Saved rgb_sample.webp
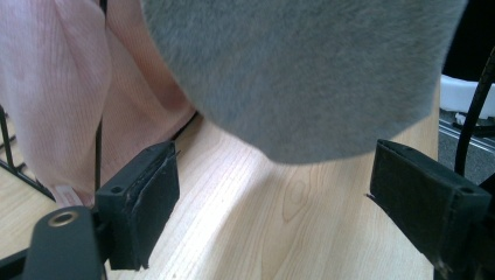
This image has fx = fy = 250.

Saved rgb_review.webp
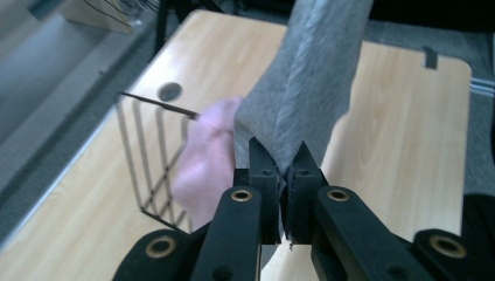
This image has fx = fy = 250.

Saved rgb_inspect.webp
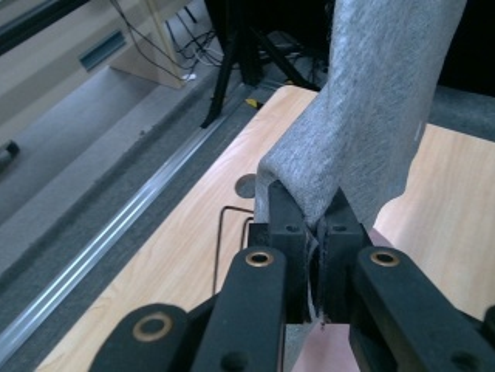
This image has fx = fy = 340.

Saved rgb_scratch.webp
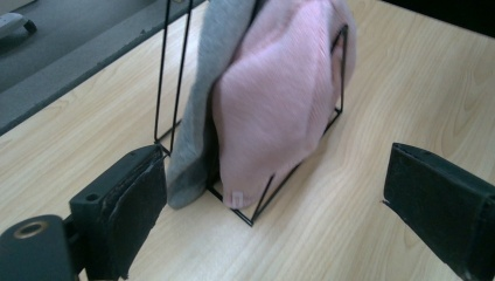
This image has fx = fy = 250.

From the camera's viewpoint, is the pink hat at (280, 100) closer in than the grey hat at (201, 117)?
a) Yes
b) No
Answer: a)
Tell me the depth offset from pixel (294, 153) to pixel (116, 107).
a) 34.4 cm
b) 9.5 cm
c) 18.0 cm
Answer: c)
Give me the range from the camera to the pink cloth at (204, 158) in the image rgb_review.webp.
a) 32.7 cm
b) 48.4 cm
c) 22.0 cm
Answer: c)
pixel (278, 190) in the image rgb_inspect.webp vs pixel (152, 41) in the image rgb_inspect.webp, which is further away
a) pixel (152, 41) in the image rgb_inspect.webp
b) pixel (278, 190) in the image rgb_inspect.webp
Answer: a)
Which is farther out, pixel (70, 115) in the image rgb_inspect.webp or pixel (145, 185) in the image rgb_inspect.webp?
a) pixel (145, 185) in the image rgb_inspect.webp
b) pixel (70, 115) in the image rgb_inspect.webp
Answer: b)
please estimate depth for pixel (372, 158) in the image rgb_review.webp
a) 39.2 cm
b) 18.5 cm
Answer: a)
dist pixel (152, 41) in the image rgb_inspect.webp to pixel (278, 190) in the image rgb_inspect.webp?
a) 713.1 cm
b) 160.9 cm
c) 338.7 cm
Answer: b)
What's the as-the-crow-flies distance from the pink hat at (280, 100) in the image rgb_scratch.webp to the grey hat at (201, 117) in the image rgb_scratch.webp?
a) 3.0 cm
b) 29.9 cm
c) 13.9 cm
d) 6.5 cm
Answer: d)
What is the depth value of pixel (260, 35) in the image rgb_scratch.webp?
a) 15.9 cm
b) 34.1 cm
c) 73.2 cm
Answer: a)
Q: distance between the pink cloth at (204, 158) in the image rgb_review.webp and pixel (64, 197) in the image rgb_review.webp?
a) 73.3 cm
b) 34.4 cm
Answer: b)
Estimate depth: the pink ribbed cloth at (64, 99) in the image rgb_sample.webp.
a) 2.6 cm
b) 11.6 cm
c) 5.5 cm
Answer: b)
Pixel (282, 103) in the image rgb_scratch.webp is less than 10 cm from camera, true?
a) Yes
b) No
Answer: b)
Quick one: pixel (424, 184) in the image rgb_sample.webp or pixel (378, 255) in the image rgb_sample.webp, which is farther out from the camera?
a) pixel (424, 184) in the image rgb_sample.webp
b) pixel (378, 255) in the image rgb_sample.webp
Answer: b)
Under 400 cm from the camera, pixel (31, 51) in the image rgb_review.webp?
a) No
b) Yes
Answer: b)
